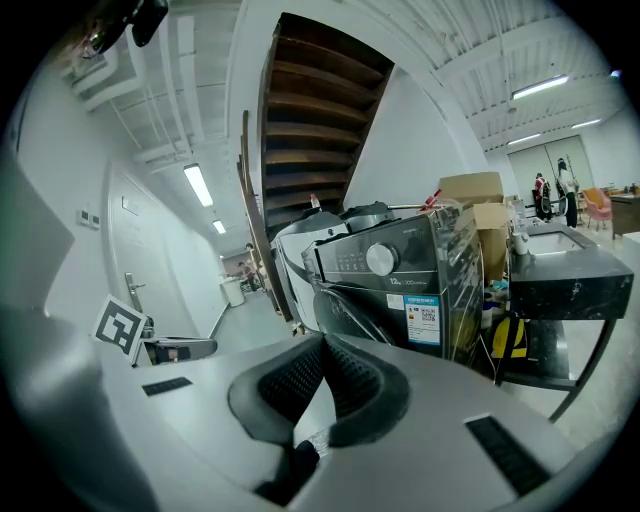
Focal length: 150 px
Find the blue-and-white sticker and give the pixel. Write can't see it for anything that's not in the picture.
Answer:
(423, 317)
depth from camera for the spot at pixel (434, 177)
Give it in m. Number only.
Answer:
1.26
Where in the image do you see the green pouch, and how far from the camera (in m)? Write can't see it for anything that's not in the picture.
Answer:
can't see it
